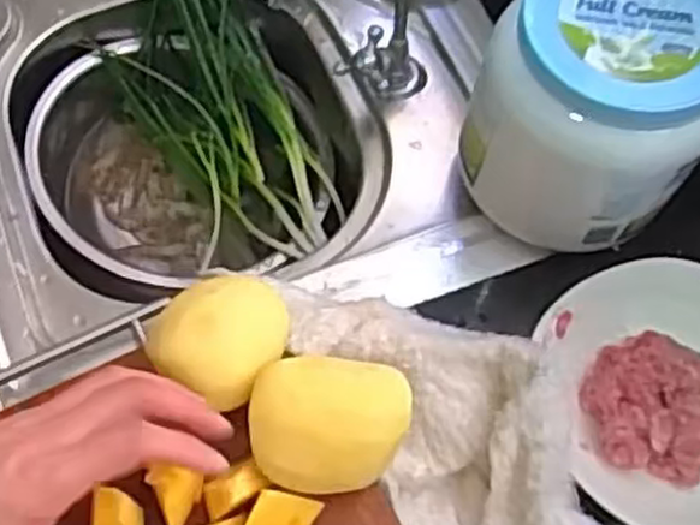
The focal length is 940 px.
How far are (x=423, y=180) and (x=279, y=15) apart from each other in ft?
0.70

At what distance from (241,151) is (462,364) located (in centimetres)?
31.1

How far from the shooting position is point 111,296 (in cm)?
65.8

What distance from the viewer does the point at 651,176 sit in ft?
1.84

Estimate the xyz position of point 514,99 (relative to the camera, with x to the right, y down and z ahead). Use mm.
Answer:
(97, -98, 565)

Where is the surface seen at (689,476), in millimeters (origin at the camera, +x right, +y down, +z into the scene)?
(194, 122, 571)

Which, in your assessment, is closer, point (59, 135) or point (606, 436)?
point (606, 436)

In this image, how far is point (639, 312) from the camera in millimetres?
621

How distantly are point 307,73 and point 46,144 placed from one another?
24.1cm

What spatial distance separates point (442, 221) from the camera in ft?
2.18

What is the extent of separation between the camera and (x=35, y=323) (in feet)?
2.01

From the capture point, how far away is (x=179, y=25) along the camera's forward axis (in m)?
0.80

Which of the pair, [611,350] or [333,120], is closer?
[611,350]

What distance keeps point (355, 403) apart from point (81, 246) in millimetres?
281

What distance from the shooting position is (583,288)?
619mm

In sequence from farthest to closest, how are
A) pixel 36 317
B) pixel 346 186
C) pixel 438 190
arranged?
pixel 346 186 > pixel 438 190 > pixel 36 317

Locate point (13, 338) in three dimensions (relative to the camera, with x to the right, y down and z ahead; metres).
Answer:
(-0.218, 0.049, 0.596)

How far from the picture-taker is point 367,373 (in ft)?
1.72

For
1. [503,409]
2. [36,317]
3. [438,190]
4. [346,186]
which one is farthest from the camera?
[346,186]

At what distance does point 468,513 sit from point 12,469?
270 mm

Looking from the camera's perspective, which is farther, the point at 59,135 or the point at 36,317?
the point at 59,135

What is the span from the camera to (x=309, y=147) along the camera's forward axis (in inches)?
30.91

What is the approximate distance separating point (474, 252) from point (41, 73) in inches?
15.08
